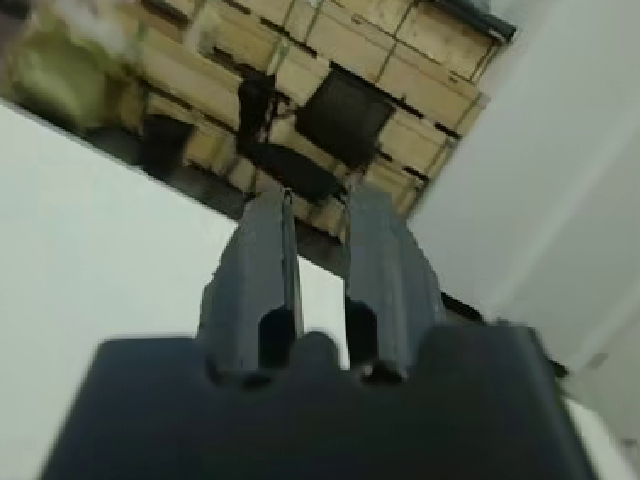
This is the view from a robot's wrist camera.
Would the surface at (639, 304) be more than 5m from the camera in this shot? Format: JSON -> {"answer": false}
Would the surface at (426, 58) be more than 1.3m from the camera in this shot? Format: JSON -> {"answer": true}
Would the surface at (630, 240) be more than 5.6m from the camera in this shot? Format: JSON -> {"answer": false}
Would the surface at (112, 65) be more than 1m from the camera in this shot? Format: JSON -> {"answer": true}
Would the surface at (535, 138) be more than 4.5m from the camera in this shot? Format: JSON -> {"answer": false}
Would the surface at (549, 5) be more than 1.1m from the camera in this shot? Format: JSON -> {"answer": true}
